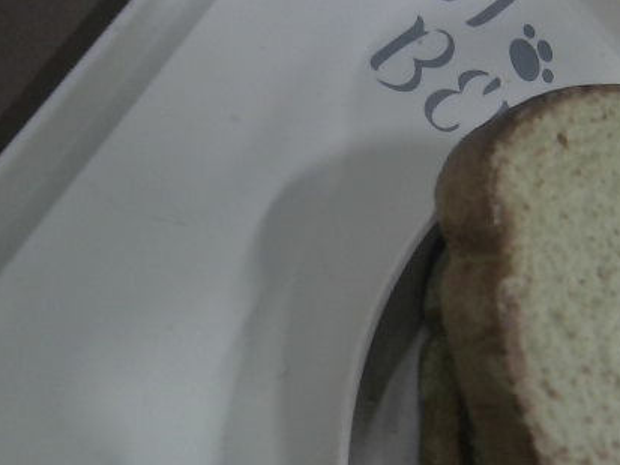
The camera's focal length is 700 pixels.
The picture puts the surface at <359, 107> at a depth of 236 mm.
Of the surface at <385, 119> and the surface at <562, 29>, nearest the camera position is the surface at <385, 119>.
The camera's distance to the surface at <431, 6> comes out to 256 mm.
The distance from the surface at <385, 119> to the surface at <359, 107> is 10 mm.
